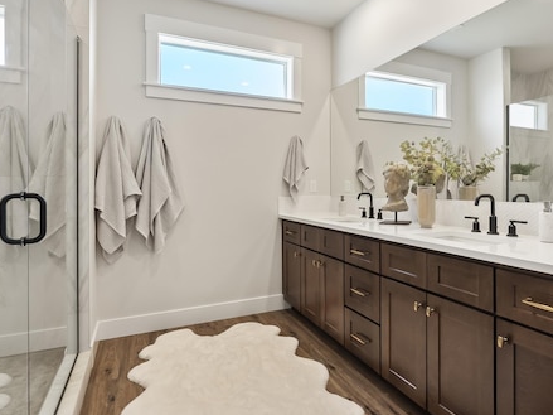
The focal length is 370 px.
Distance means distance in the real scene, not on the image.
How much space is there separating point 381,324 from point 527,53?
161cm

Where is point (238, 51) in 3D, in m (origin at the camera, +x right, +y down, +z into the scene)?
(-0.32, -1.38, 3.26)

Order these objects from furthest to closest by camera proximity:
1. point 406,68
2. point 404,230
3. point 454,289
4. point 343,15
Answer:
1. point 343,15
2. point 406,68
3. point 404,230
4. point 454,289

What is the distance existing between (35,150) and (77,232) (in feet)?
3.28

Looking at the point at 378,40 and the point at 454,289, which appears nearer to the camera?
the point at 454,289

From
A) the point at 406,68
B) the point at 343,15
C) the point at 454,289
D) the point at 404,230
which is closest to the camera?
the point at 454,289

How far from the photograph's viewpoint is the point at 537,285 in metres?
1.15

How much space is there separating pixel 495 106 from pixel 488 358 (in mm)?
1370

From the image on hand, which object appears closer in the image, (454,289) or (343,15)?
(454,289)

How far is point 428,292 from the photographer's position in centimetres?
162

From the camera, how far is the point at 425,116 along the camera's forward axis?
2.51m

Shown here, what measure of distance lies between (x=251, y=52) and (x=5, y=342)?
2.78 meters

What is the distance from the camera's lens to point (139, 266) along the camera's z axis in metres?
2.97

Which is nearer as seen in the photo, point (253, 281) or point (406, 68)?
point (406, 68)

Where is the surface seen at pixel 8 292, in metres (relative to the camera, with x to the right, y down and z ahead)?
(-0.89, 0.28, 1.32)

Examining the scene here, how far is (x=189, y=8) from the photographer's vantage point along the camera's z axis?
308 cm

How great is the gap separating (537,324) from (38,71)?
7.02 ft

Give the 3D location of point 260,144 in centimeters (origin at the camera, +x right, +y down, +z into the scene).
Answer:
(-13, -56, 329)

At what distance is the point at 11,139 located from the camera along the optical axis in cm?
134

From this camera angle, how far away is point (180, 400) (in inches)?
77.0

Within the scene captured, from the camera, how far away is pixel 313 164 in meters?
3.50

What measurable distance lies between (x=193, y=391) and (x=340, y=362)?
0.89m

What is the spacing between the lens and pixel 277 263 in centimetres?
340
